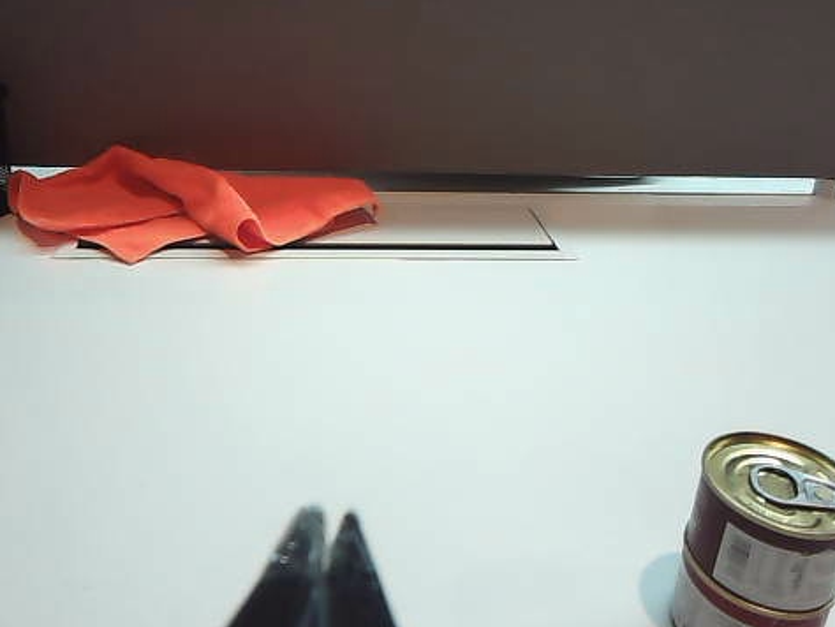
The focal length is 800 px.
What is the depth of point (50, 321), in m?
0.51
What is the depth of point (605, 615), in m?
0.32
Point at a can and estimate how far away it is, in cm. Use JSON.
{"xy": [777, 511], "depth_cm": 27.2}
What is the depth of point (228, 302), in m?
0.54
